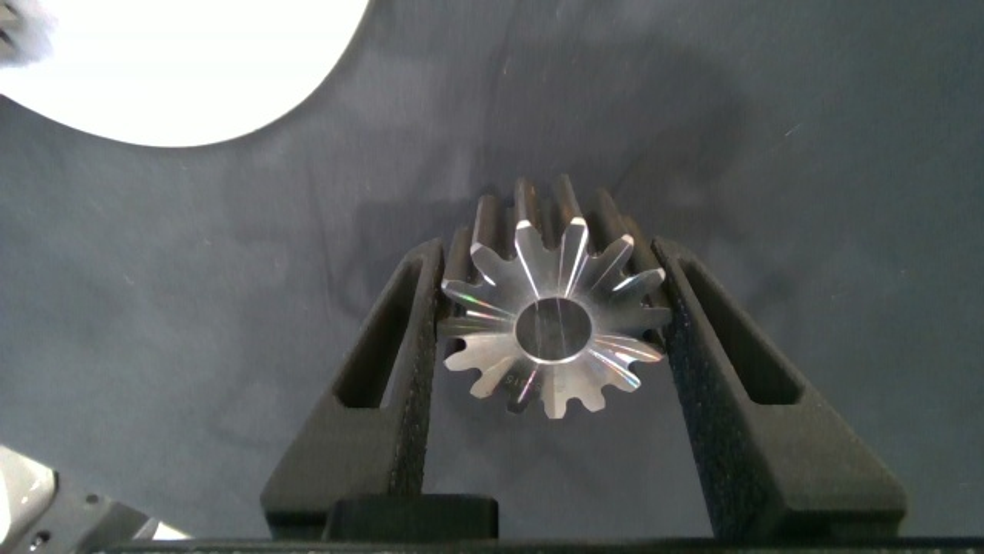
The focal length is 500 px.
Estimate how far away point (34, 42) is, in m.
0.124
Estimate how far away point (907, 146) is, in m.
0.135
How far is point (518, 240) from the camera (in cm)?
9.5
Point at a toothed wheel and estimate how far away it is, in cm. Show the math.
Location: (555, 322)
Edge pixels: (474, 264), (661, 358)
Apparent size = √((661 - 474)² + (358 - 264)²) = 209 px
Physical size ≈ 4.4 cm
Distance from the camera = focal length × physical size / apparent size = 500 × 4.4 / 209 = 10.5 cm
